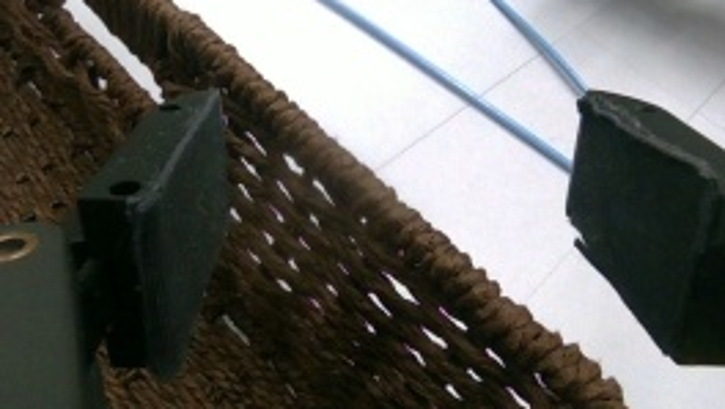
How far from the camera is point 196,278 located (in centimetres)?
9.7

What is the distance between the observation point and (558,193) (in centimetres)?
30.3

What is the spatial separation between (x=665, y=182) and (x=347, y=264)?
0.085 metres

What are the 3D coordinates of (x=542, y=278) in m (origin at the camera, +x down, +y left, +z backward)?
(0.034, -0.082, -0.272)

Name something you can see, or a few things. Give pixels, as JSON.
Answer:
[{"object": "table hanger", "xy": [399, 34]}]

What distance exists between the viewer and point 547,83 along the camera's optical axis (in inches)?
13.86

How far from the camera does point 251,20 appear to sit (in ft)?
1.103

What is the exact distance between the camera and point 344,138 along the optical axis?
0.981 feet

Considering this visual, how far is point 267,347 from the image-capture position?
22.1cm

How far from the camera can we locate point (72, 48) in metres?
0.223

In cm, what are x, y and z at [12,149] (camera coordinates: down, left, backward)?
(-2.4, 15.1, -25.6)

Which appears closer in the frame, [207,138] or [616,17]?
[207,138]

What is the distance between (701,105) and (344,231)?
31.5cm

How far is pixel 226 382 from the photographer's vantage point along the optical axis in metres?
0.216

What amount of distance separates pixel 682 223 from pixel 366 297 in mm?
85

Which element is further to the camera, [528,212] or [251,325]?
[528,212]

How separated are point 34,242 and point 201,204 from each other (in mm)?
29

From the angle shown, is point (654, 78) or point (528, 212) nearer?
point (528, 212)
